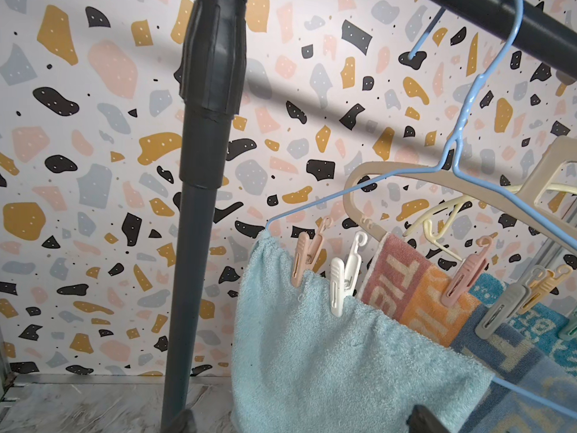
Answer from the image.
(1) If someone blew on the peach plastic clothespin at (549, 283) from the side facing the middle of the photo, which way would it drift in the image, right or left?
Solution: Right
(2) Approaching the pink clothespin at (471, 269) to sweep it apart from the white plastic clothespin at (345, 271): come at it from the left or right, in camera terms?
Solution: Left
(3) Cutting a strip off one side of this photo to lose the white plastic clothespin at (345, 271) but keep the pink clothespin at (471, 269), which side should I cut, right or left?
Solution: Left
